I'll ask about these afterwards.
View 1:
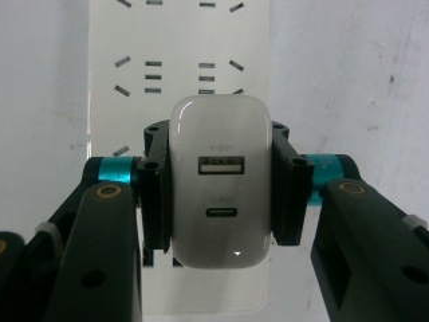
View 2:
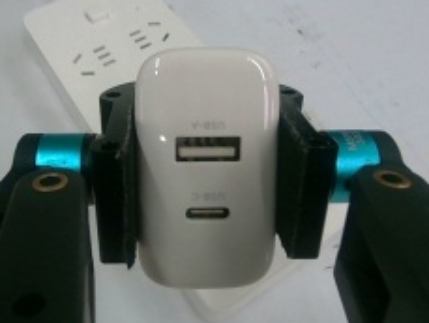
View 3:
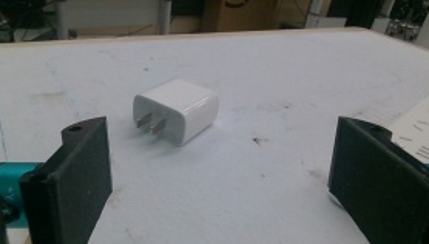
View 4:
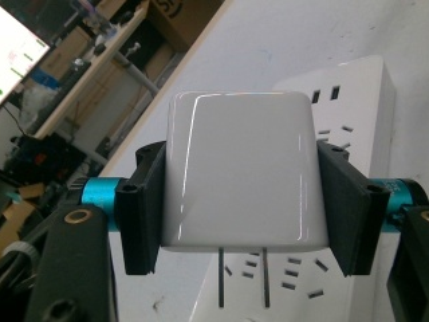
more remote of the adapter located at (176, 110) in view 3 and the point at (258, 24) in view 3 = point at (258, 24) in view 3
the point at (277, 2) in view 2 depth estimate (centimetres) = 31
